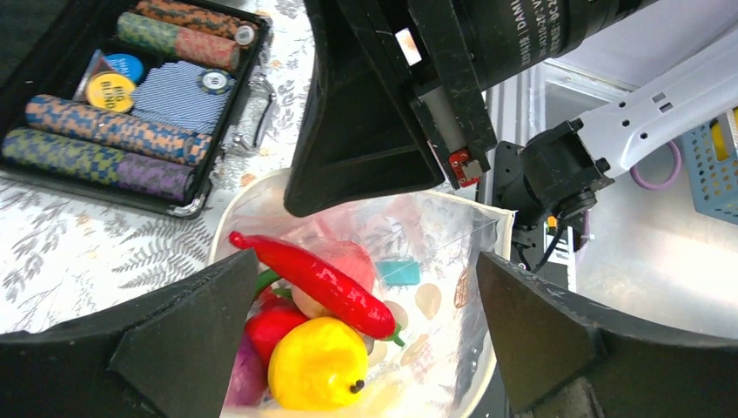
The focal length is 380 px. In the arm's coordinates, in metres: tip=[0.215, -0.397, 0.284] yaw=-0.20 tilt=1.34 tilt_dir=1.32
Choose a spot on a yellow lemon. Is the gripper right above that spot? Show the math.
Yellow lemon: pixel (318, 367)
Going straight down, the gripper lands at: (331, 324)
Gap right in the picture: about -0.009 m
Gap up in the picture: about -0.029 m
Picture right, in the arm's axes = (cos(yaw), sin(yaw)) = (cos(-0.20), sin(-0.20)) = (0.980, -0.199)
Picture up, in the arm's axes = (-sin(yaw), cos(yaw)) = (0.199, 0.980)
Move = gap right * picture right + gap up * picture up = -0.009 * (0.980, -0.199) + (-0.029) * (0.199, 0.980) = (-0.015, -0.027) m
Target = tip + move = (0.215, -0.397) + (-0.015, -0.027) = (0.200, -0.424) m
Length of the move = sqrt((-0.015)^2 + (-0.027)^2) = 0.031 m
Lined up (within 0.02 m)? 0.031 >= 0.02, so no
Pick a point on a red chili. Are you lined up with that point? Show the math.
Red chili: pixel (323, 280)
Going straight down, the gripper lands at: (331, 324)
Gap right in the picture: about -0.009 m
Gap up in the picture: about 0.026 m
Picture right, in the arm's axes = (cos(yaw), sin(yaw)) = (cos(-0.20), sin(-0.20)) = (0.980, -0.199)
Picture up, in the arm's axes = (-sin(yaw), cos(yaw)) = (0.199, 0.980)
Move = gap right * picture right + gap up * picture up = -0.009 * (0.980, -0.199) + 0.026 * (0.199, 0.980) = (-0.004, 0.027) m
Target = tip + move = (0.215, -0.397) + (-0.004, 0.027) = (0.211, -0.370) m
Length of the move = sqrt((-0.004)^2 + 0.027^2) = 0.027 m
Lined up (within 0.02 m)? 0.027 >= 0.02, so no
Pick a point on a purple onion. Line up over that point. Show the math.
Purple onion: pixel (248, 381)
Going straight down, the gripper lands at: (331, 324)
Gap right in the picture: about -0.057 m
Gap up in the picture: about -0.038 m
Picture right, in the arm's axes = (cos(yaw), sin(yaw)) = (cos(-0.20), sin(-0.20)) = (0.980, -0.199)
Picture up, in the arm's axes = (-sin(yaw), cos(yaw)) = (0.199, 0.980)
Move = gap right * picture right + gap up * picture up = -0.057 * (0.980, -0.199) + (-0.038) * (0.199, 0.980) = (-0.063, -0.026) m
Target = tip + move = (0.215, -0.397) + (-0.063, -0.026) = (0.152, -0.423) m
Length of the move = sqrt((-0.063)^2 + (-0.026)^2) = 0.068 m
Lined up to begin with (within 0.02 m)? 0.068 >= 0.02, so no
